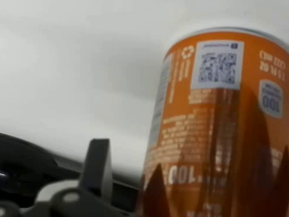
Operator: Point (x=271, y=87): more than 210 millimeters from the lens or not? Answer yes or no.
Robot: no
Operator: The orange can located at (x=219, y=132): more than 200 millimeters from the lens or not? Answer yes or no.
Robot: no
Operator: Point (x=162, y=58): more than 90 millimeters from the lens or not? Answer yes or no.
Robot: yes
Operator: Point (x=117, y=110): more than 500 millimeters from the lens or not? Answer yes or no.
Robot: no
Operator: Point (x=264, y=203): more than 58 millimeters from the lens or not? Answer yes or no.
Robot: yes
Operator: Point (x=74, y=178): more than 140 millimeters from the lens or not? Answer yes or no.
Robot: yes
